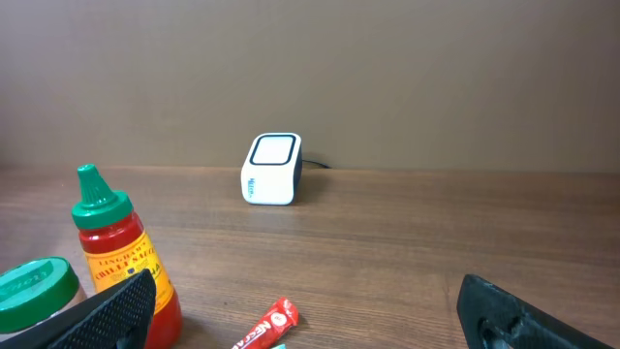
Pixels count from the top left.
The along-axis distance from the fingertips to the scanner works out to 15.7 inches.
The bottle is located 8.2 inches from the end effector's fingertips.
The sachet is at a depth of 11.2 inches.
For the fingertips to be even with the jar lid, the arm must advance 5.0 inches.
The lateral correction needed for the jar lid is to the left.
